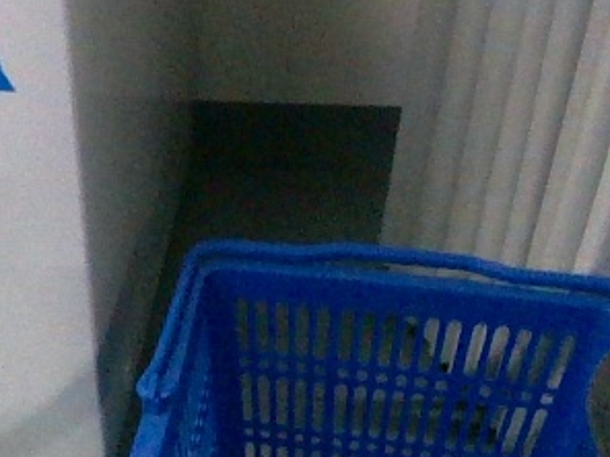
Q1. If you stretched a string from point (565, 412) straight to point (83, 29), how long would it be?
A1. 40.9 centimetres

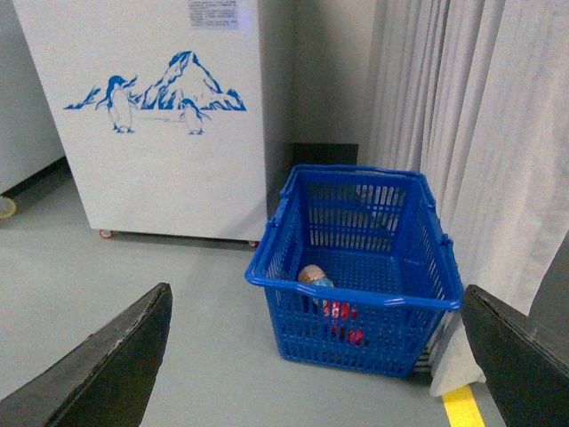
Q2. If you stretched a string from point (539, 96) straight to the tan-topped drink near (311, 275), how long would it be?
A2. 54.1 centimetres

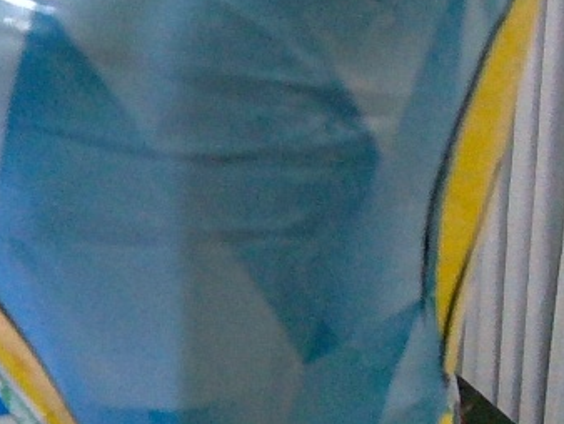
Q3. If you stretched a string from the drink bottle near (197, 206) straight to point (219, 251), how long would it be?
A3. 0.5 centimetres

